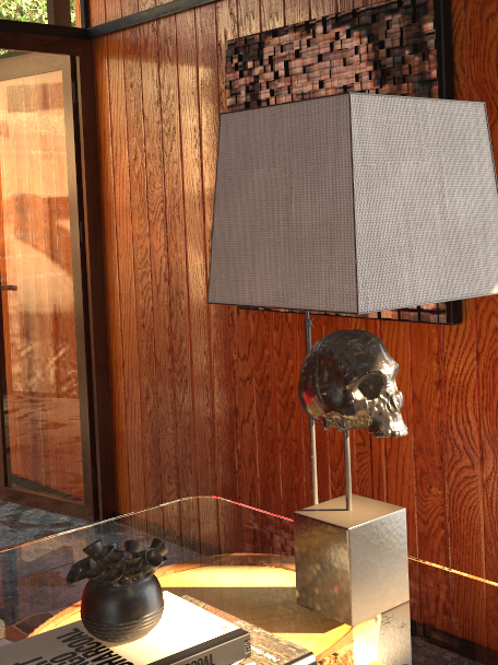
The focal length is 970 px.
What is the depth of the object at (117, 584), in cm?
120.1
